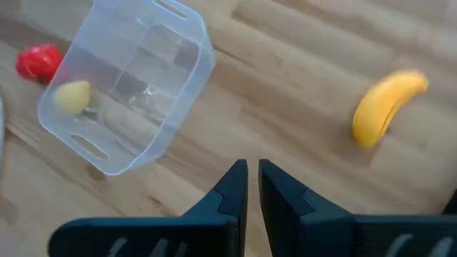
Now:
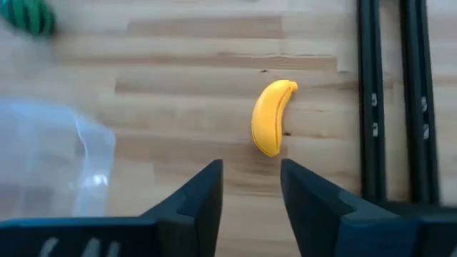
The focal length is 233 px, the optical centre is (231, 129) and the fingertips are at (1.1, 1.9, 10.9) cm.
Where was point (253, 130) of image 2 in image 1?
[359, 112]
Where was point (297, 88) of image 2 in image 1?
[425, 90]
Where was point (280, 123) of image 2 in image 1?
[390, 119]
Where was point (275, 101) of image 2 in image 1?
[396, 96]
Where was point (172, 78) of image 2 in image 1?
[294, 25]
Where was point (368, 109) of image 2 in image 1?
out of view
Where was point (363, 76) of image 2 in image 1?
out of view
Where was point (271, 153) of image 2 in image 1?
[367, 143]
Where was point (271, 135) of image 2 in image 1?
[377, 126]
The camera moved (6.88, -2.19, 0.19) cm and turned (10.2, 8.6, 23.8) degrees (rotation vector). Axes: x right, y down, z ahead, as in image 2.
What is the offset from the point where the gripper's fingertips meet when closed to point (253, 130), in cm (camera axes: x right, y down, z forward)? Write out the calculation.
Same point in image 1: (359, 112)
Lens distortion: small
With the camera's turn undone = (359, 112) rotated by (-10.2, -8.6, -23.8) degrees = (308, 113)
Shift in x = 308 - 253 = 55 px
Pixels from centre = 308 - 231 = 77 px
Depth = (focal length * move right - pixels from centre * move ahead) / shift = (233 * 6.88 - 77 * 0.19) / 55 = (1603.04 - 14.63) / 55 = 1588.41 / 55 = 28.9 cm
Right of the camera = (x - centre x) * depth / focal length = (253 - 231) * 28.9 / 233 = 2.7 cm
Down from the camera = (y - centre y) * depth / focal length = (130 - 129) * 28.9 / 233 = 0.1 cm
Offset = (right, down, depth) - fingertips = (2.7, 0.1, 28.9) - (1.1, 1.9, 10.9) = (1.6, -1.8, 18.0) cm
Between the fingers? no
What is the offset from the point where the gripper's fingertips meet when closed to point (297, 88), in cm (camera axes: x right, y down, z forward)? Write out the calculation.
Same point in image 1: (425, 90)
Lens distortion: small
With the camera's turn undone = (425, 90) rotated by (-10.2, -8.6, -23.8) degrees = (348, 74)
Shift in x = 348 - 297 = 51 px
Pixels from centre = 348 - 231 = 117 px
Depth = (focal length * move right - pixels from centre * move ahead) / shift = (233 * 6.88 - 117 * 0.19) / 51 = (1603.04 - 22.23) / 51 = 1580.81 / 51 = 31.0 cm
Right of the camera = (x - centre x) * depth / focal length = (297 - 231) * 31.0 / 233 = 8.8 cm
Down from the camera = (y - centre y) * depth / focal length = (88 - 129) * 31.0 / 233 = -5.5 cm
Offset = (right, down, depth) - fingertips = (8.8, -5.5, 31.0) - (1.1, 1.9, 10.9) = (7.7, -7.4, 20.1) cm
Between the fingers? no
